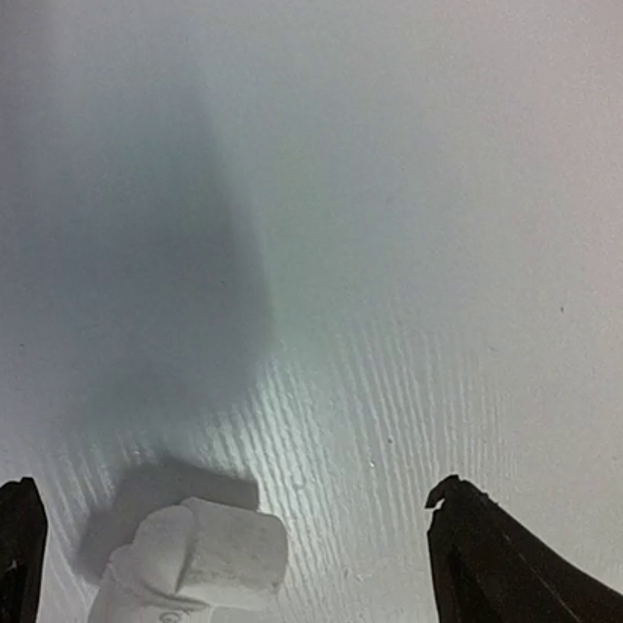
<question>To aim at the white fitting, must I shift up or down in what my camera sees? Return JSON.</question>
<answer>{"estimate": "down"}</answer>
<question>What's the distance from my viewpoint to the white fitting? Use mm. Return JSON.</question>
<answer>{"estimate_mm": 132}</answer>
<question>hmm, the white fitting... left of my hand or right? Return JSON.</question>
<answer>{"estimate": "left"}</answer>
